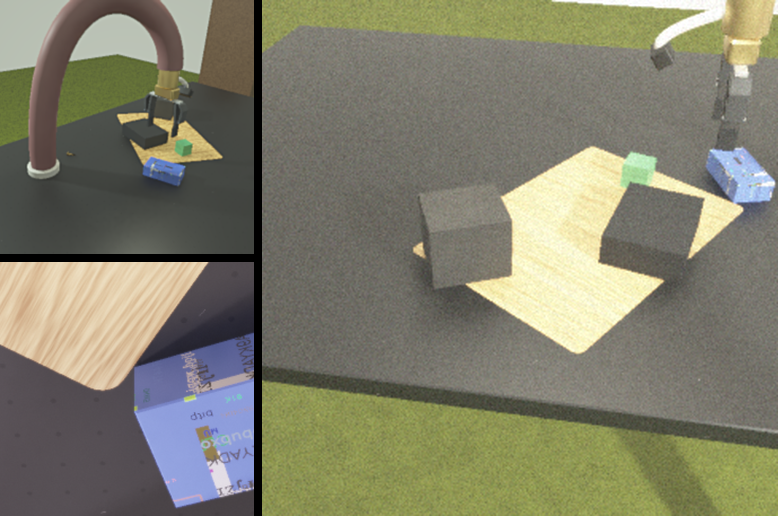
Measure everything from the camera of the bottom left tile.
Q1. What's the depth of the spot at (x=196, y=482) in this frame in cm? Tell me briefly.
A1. About 23.9 cm from the camera.

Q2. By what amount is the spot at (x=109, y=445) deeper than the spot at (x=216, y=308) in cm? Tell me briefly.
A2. The spot at (x=109, y=445) sits 4.4 cm further back.

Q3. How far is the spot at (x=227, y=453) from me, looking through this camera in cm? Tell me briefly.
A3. Roughly 22.9 cm from the viewpoint.

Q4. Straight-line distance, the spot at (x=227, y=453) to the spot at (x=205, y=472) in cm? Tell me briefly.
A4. approx 1.4 cm

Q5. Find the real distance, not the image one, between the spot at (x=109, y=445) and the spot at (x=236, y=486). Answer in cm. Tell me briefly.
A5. 6.7 cm

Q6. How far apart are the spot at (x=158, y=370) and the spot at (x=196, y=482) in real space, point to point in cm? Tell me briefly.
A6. About 5.2 cm, straight-line.

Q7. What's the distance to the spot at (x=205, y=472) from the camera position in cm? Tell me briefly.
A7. The depth is 23.6 cm.

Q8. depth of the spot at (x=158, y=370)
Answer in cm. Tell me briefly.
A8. Around 23.5 cm.

